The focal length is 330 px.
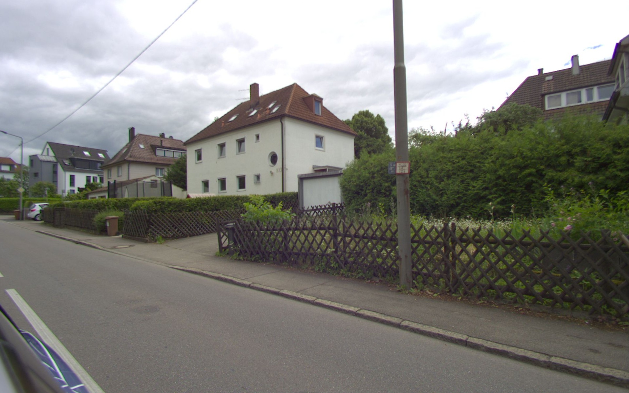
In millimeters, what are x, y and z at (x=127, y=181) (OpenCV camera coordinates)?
(-19836, -1440, 35567)

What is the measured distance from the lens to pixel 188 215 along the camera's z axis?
13.8 meters

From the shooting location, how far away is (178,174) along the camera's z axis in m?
34.6

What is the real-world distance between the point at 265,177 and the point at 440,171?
51.6 feet

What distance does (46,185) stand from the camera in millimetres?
53493

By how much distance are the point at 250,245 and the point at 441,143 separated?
6.27 metres

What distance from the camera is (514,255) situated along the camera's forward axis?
5339 millimetres

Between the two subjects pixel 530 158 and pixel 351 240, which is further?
pixel 530 158

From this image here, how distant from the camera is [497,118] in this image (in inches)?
678

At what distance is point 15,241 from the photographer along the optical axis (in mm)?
14397

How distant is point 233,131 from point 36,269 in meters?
19.0

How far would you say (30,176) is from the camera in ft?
208

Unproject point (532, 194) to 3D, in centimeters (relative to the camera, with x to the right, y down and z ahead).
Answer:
(536, -2, 787)

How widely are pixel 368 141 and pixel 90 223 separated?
36883mm

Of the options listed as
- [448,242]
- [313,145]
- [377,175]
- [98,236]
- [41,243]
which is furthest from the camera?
[313,145]

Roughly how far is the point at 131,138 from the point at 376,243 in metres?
47.6

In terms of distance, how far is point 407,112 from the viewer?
5356 millimetres

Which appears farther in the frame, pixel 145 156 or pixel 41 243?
pixel 145 156

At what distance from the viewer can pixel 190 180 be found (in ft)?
99.2

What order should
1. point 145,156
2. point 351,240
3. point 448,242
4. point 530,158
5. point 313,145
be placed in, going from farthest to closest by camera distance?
point 145,156 > point 313,145 > point 530,158 > point 351,240 > point 448,242

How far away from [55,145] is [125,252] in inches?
2940

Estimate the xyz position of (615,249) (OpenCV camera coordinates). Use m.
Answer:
(3.60, 0.61, 3.84)

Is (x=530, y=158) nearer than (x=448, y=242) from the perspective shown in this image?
No
